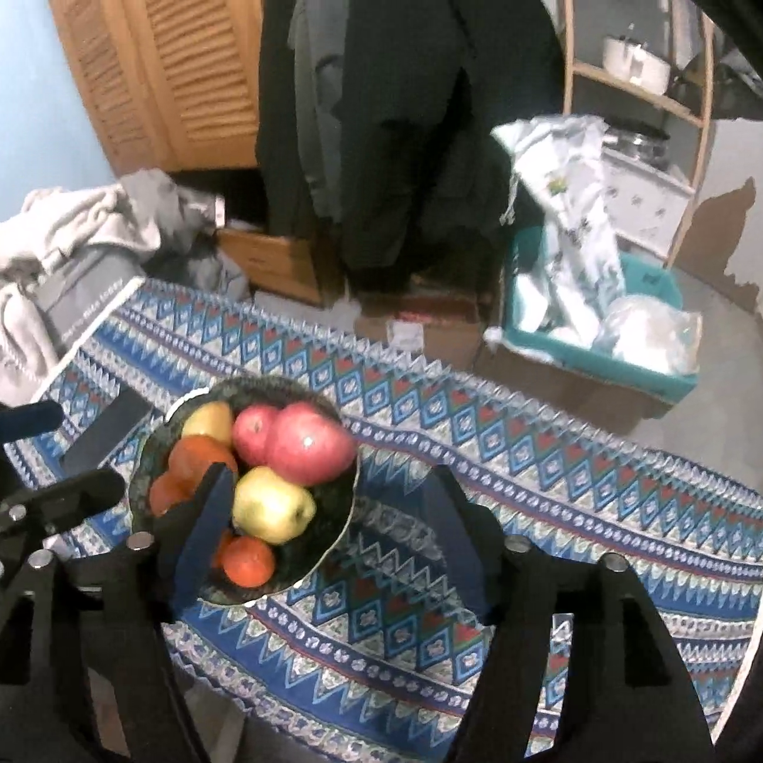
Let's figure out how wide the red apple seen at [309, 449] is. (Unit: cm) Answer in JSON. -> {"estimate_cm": 7.0}
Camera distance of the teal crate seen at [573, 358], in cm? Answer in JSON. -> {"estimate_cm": 42.6}
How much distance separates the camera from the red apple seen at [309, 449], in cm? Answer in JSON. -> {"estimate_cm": 27.9}
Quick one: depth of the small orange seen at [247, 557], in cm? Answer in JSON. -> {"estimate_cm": 27.8}
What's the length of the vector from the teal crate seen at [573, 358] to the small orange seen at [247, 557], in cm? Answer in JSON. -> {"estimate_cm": 47.5}
